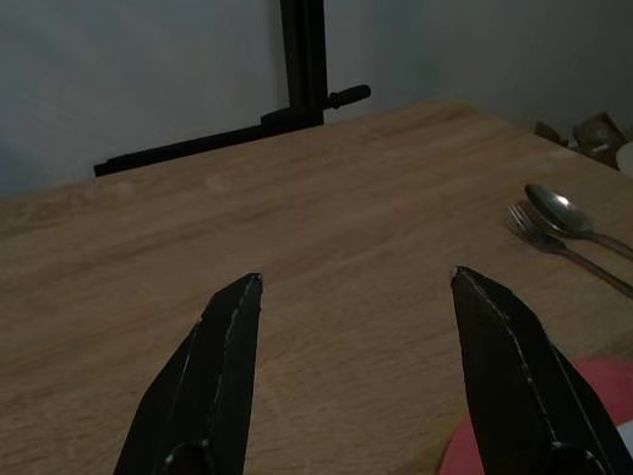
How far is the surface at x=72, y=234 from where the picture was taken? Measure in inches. 16.6
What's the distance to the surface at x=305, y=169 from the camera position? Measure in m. 0.503
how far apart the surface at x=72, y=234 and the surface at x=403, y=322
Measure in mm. 286
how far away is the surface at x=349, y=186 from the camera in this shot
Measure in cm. 47.1
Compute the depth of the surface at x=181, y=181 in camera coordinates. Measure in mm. 487
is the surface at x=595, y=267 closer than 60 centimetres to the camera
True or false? true
